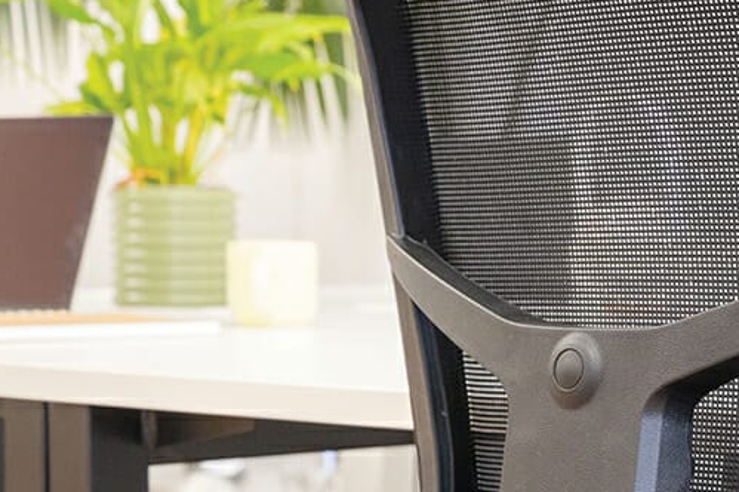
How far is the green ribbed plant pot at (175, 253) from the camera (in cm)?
376.0
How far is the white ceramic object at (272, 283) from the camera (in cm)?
349.5
